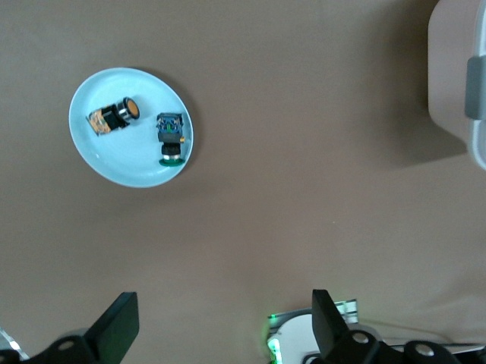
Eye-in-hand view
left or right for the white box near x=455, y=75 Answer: right
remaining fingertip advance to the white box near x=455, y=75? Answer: roughly 7.3in
